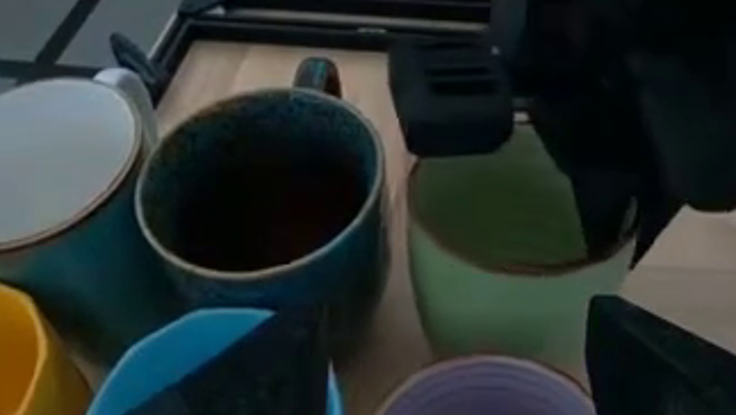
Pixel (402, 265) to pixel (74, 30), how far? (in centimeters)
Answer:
Approx. 218.2 centimeters
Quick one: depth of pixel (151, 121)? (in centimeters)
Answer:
Approx. 33.7 centimeters
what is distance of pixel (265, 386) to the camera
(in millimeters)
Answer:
Approx. 76 millimeters
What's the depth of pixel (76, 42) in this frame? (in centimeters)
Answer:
Approx. 225.3 centimeters
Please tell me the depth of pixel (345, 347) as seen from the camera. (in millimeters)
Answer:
Approx. 329 millimeters
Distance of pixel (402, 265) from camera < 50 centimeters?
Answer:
Yes
